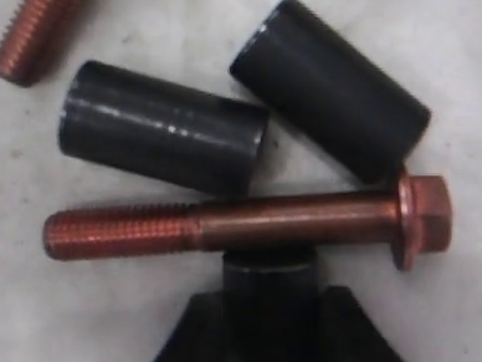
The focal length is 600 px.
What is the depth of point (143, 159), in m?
0.098
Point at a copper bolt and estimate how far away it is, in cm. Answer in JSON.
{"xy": [408, 218], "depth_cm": 9.9}
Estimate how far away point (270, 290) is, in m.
0.101
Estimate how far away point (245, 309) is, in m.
0.103
